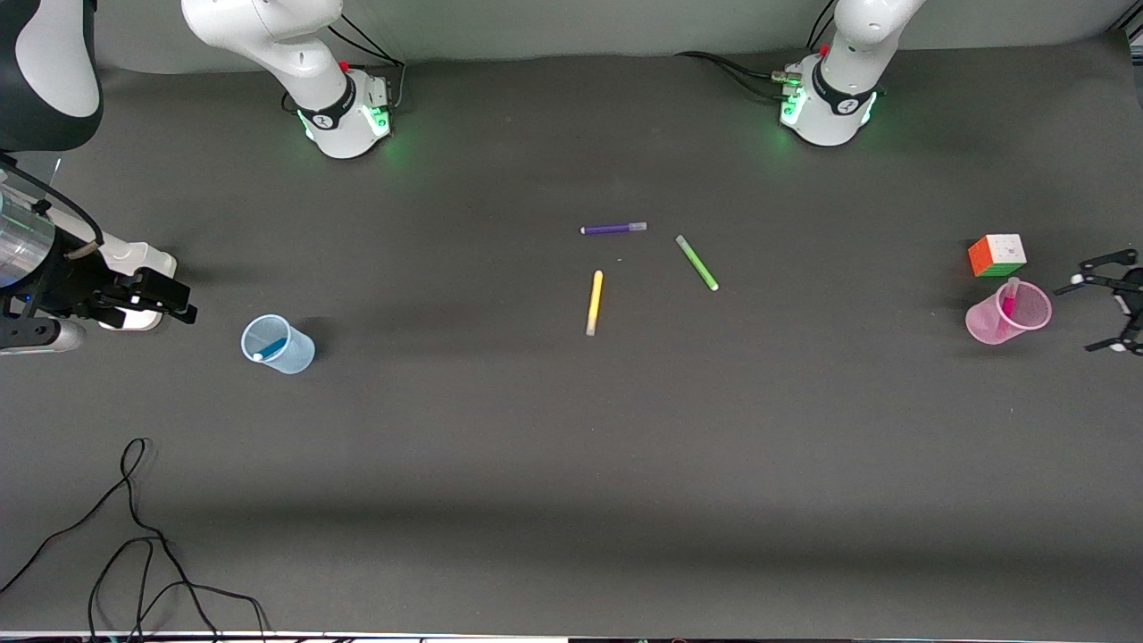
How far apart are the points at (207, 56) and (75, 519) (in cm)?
103.5
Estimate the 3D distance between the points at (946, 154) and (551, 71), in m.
0.858
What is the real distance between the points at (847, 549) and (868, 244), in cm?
57.3
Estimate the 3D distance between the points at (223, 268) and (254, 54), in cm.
43.0
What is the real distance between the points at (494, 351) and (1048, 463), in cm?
97.6
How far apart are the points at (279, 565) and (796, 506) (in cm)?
87.6
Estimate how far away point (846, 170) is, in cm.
120.3
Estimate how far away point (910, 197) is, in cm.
117.5
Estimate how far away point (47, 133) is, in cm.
45.1
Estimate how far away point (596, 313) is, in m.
1.112
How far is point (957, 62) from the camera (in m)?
1.289
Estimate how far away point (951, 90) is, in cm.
126.5
